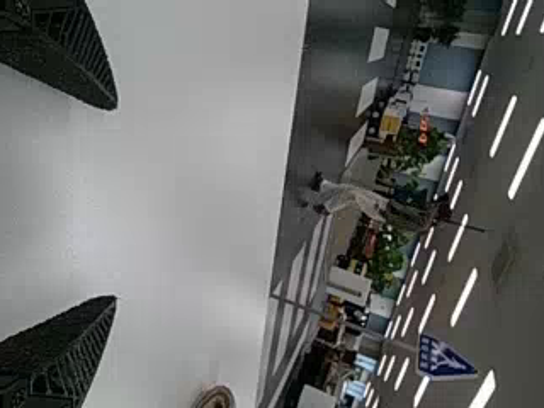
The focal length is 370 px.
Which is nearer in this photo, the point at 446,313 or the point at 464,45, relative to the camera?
the point at 446,313

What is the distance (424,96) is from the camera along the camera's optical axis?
10.805 m

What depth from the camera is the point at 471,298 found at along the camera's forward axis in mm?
6045

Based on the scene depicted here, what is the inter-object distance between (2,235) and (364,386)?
36.692 ft

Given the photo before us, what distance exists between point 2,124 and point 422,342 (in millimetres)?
4087

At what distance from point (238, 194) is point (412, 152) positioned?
27.831ft

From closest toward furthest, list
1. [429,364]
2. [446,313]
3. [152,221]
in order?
[152,221], [429,364], [446,313]

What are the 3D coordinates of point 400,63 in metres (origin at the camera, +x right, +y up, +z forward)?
(3.253, 3.566, 9.374)

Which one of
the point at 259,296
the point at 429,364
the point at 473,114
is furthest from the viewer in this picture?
the point at 473,114

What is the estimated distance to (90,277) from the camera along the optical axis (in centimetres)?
21.7

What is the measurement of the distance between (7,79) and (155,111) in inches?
3.72

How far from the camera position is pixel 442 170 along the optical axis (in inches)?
411.41

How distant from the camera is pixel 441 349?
3508 mm

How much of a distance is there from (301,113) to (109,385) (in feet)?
10.571

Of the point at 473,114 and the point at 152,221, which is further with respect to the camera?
the point at 473,114

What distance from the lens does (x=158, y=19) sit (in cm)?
20.9

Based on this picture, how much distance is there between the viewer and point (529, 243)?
4.486m

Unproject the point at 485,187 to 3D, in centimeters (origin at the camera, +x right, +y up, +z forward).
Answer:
(410.6, 31.1, 714.8)

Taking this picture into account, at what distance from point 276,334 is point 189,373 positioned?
462.5 centimetres

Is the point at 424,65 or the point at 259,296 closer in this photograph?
the point at 259,296

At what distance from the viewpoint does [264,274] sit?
1.921 feet

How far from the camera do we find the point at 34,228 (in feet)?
0.561

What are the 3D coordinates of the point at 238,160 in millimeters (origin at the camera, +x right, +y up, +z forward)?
(-33, 43, 368)
